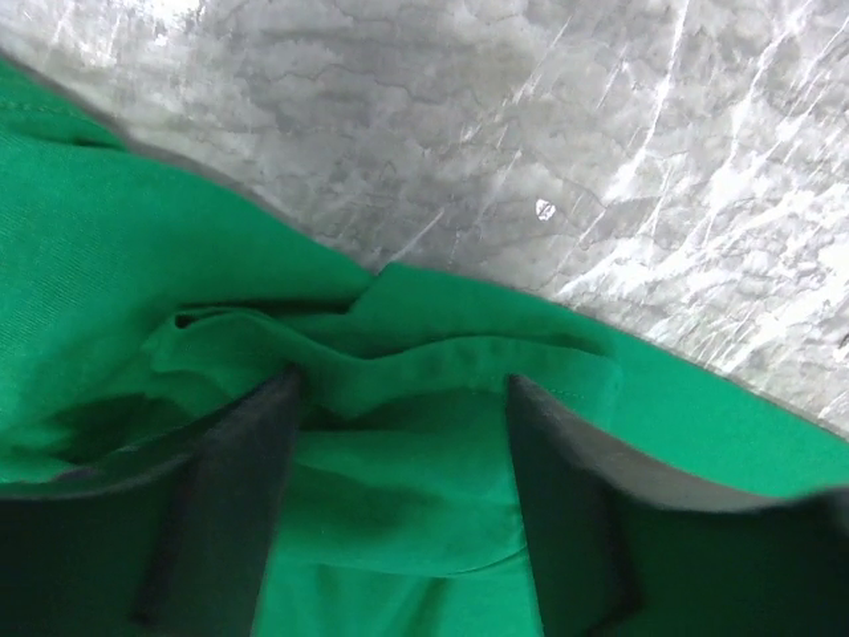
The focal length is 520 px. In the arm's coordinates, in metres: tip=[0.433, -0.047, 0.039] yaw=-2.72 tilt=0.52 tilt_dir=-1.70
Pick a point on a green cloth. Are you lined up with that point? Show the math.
Green cloth: at (157, 295)
Going straight down, the gripper lands at: (396, 372)
Error right in the image: about -0.060 m
Error up in the image: about 0.030 m
Image right, in the arm's axes = (cos(yaw), sin(yaw)) = (cos(-2.72), sin(-2.72)) = (-0.912, -0.409)
Image up, in the arm's axes = (-sin(yaw), cos(yaw)) = (0.409, -0.912)
Move = error right * image right + error up * image up = -0.060 * (-0.912, -0.409) + 0.030 * (0.409, -0.912) = (0.067, -0.003) m
Goal = tip + move = (0.433, -0.047) + (0.067, -0.003) = (0.500, -0.050) m
Distance to move = sqrt(0.067^2 + (-0.003)^2) = 0.067 m
Lined up (within 0.02 m)? 0.067 >= 0.02, so no
